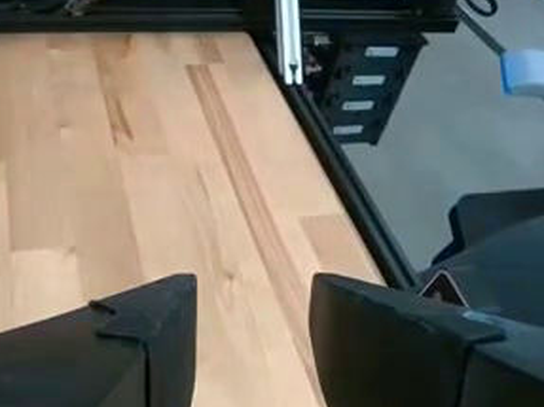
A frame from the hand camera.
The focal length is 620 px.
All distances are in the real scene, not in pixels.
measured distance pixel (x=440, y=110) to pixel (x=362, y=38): 1631mm
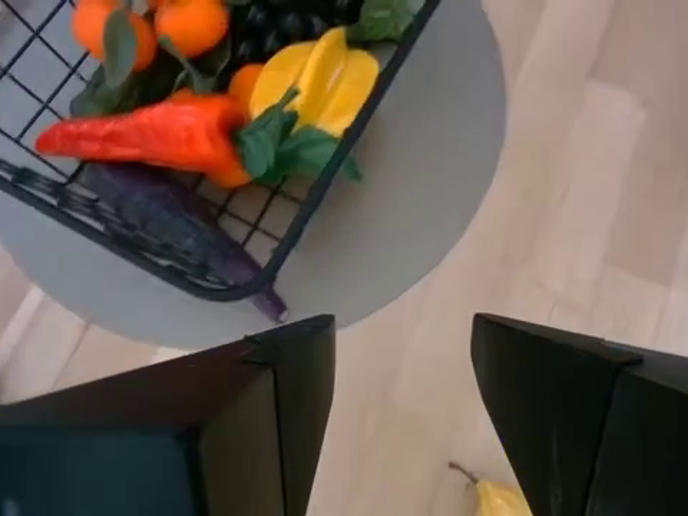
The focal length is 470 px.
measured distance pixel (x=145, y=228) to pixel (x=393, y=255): 162mm
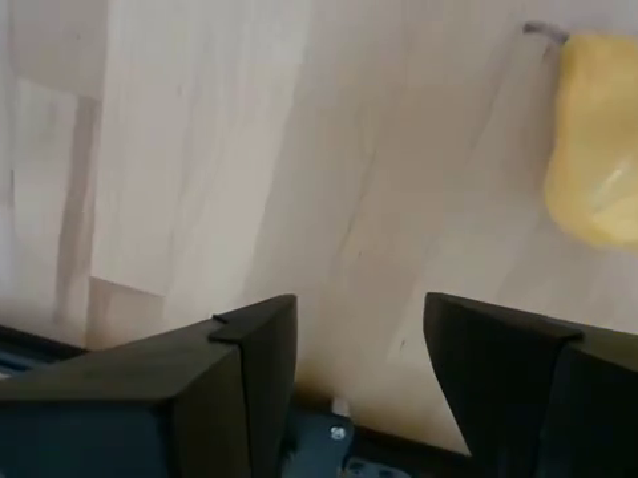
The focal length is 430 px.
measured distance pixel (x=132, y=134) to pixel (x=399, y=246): 163mm
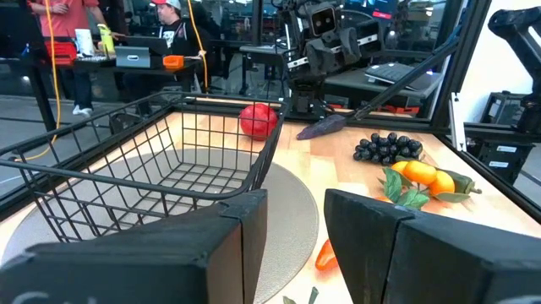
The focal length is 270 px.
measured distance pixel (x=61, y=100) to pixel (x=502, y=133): 3024mm
